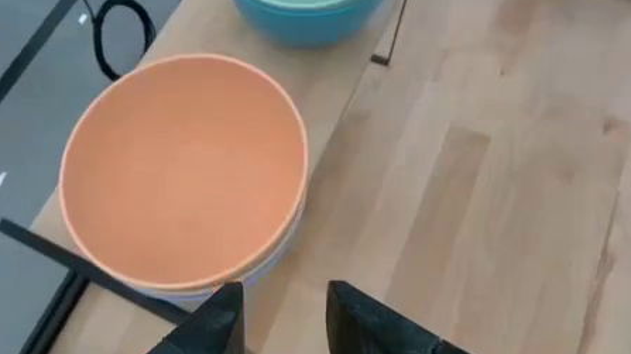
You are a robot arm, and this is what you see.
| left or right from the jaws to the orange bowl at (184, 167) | Left |
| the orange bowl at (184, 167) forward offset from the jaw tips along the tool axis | 0.215 metres |
